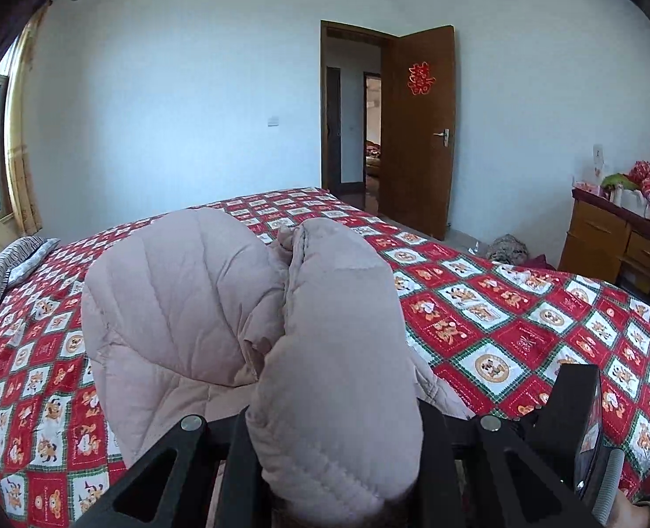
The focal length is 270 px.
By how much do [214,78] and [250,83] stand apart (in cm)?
30.4

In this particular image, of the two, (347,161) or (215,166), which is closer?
(215,166)

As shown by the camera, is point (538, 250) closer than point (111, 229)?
No

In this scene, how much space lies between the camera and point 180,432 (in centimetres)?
6.3

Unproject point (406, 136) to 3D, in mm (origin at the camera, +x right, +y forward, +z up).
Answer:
(770, 2343, 1256)

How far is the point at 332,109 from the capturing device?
11.940 feet

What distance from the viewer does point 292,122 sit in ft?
6.837

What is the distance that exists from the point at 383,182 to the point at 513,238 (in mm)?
1621

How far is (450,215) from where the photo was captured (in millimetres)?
2235

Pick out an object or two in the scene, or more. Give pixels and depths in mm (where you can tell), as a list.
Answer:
- pale pink quilted coat [181,302]
- patterned bedspread [532,329]: 352 mm

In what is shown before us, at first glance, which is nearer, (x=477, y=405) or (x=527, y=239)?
(x=477, y=405)

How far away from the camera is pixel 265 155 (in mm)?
2114

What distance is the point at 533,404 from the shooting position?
23.1 centimetres

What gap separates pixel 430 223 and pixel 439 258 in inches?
75.86

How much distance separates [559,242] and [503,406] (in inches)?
69.28

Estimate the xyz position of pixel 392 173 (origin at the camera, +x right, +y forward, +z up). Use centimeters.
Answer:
(70.2, 269.1, 96.5)

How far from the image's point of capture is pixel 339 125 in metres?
3.807

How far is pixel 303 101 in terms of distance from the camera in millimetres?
2036
